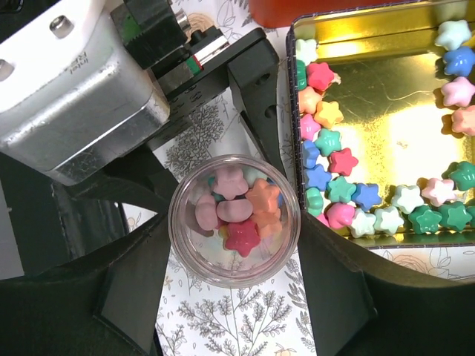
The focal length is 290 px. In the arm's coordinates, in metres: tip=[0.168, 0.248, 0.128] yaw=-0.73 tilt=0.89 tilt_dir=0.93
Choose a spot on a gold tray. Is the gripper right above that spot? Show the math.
Gold tray: at (381, 51)
Spot straight below the gripper: (243, 211)
Error right in the picture ~ 0.113 m
Error up in the picture ~ 0.132 m
Picture right, in the arm's axes = (cos(yaw), sin(yaw)) = (cos(-0.73), sin(-0.73)) = (0.745, -0.667)
Picture up, in the arm's axes = (-sin(yaw), cos(yaw)) = (0.667, 0.745)
Move = error right * picture right + error up * picture up = 0.113 * (0.745, -0.667) + 0.132 * (0.667, 0.745) = (0.172, 0.023) m
Goal = tip + move = (0.168, 0.248) + (0.172, 0.023) = (0.340, 0.271) m
Length of the move = sqrt(0.172**2 + 0.023**2) = 0.174 m
Lined up (within 0.02 m)? 0.174 >= 0.02, so no
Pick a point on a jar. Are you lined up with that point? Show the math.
Jar: at (198, 248)
Spot straight below the gripper: (243, 211)
Error right in the picture ~ -0.022 m
Error up in the picture ~ -0.019 m
Picture right, in the arm's axes = (cos(yaw), sin(yaw)) = (cos(-0.73), sin(-0.73)) = (0.745, -0.667)
Picture up, in the arm's axes = (-sin(yaw), cos(yaw)) = (0.667, 0.745)
Move = error right * picture right + error up * picture up = -0.022 * (0.745, -0.667) + (-0.019) * (0.667, 0.745) = (-0.029, 0.001) m
Goal = tip + move = (0.168, 0.248) + (-0.029, 0.001) = (0.139, 0.249) m
Length of the move = sqrt((-0.029)**2 + 0.001**2) = 0.029 m
Lined up (within 0.02 m)? 0.029 >= 0.02, so no
